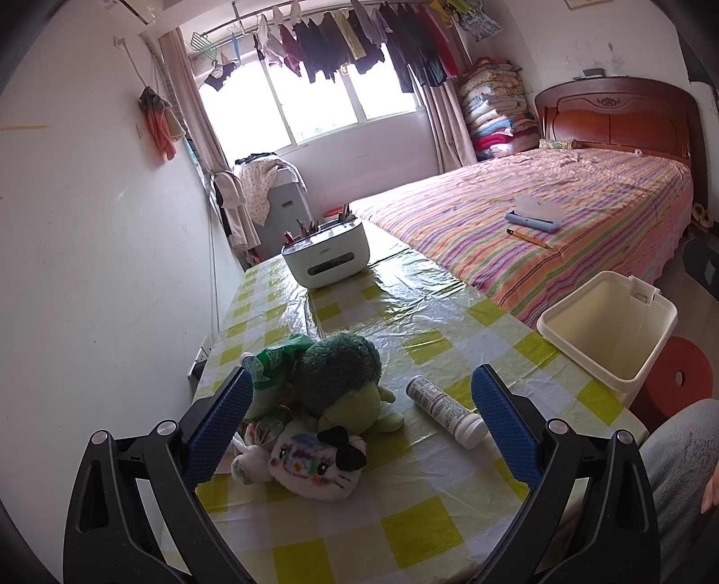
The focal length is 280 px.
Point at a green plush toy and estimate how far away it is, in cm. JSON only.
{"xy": [335, 378], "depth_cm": 25.3}
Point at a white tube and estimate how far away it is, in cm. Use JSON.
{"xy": [465, 424], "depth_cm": 21.7}
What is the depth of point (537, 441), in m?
0.06
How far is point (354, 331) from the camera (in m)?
0.47
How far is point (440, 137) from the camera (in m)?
2.59
